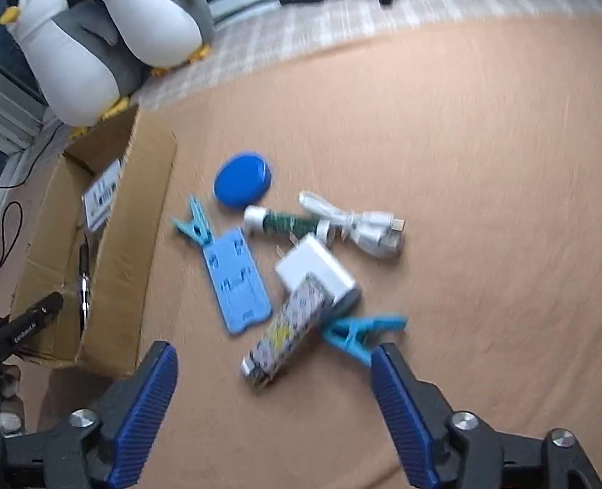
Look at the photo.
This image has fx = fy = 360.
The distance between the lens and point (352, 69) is 30.6 cm.
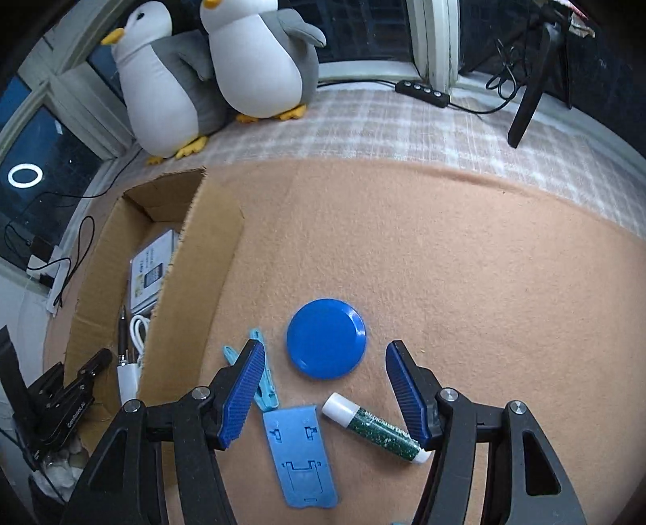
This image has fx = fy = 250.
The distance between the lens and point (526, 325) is 12.6 cm.
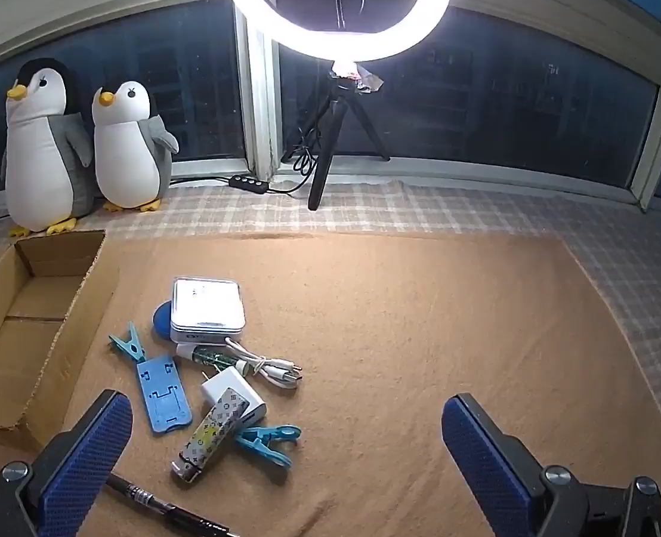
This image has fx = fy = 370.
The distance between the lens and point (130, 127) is 44.7 cm.
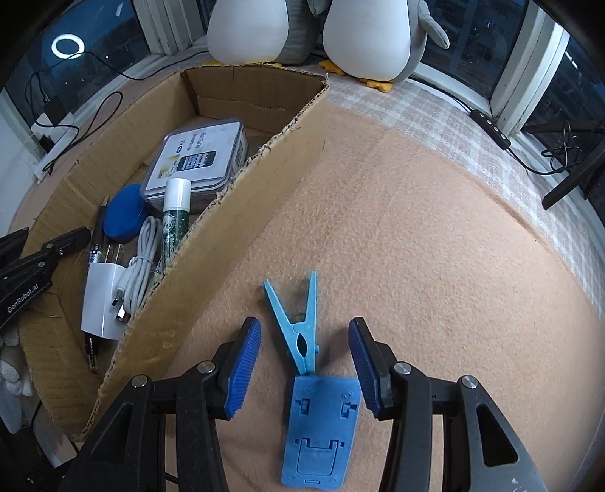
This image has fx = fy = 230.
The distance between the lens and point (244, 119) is 17.5 cm.
